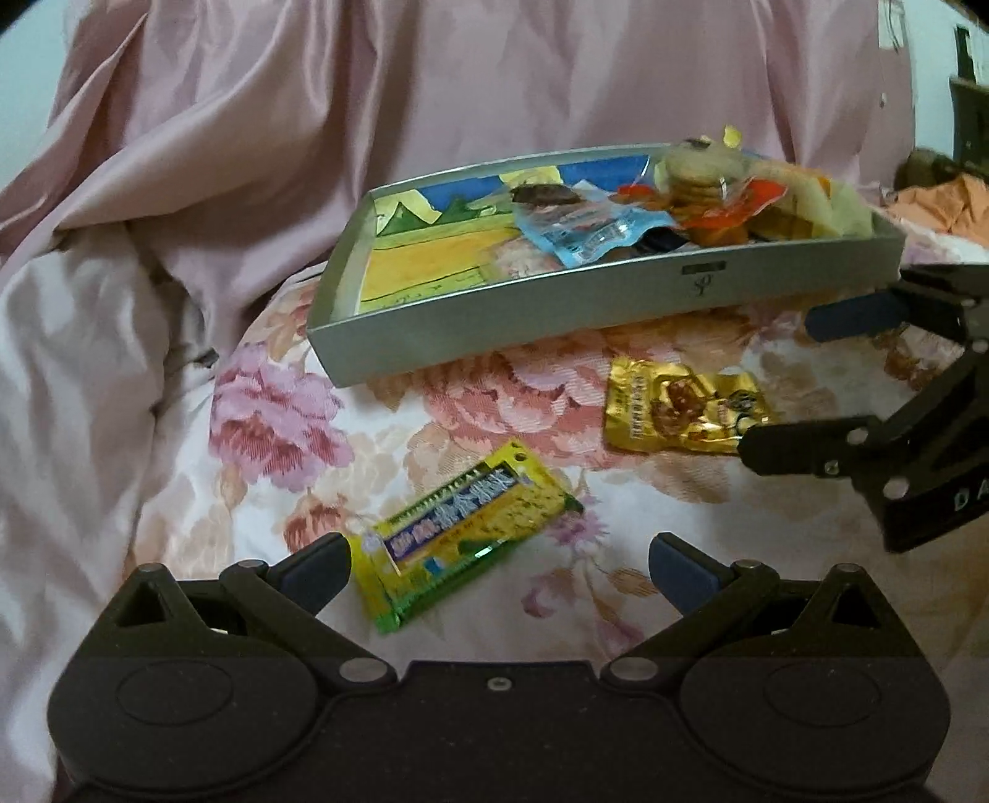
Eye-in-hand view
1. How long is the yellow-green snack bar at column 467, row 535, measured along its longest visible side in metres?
0.106 m.
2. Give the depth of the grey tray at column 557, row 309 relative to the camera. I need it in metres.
0.193 m.
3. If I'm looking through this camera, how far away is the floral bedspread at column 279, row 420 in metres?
0.251 m.
